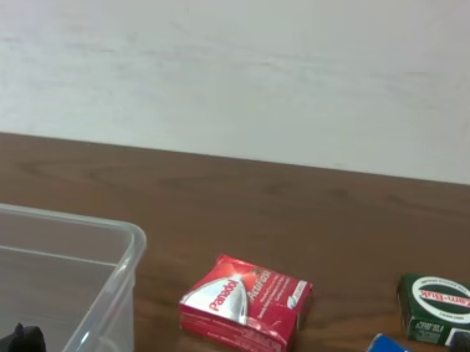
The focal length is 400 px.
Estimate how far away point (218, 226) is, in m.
0.448
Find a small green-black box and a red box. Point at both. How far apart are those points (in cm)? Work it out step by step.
Small green-black box: pixel (443, 311), depth ≈ 32.0 cm
Red box: pixel (244, 305), depth ≈ 30.0 cm
Difference across the image ≈ 15.9 cm
Depth difference = 32.0 - 30.0 = 2.0 cm
Total distance = √(difference across the image² + depth difference²) = √(15.9² + 2.0²) = 16.0 cm
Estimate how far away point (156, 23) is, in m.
0.519
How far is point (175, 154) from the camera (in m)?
0.605
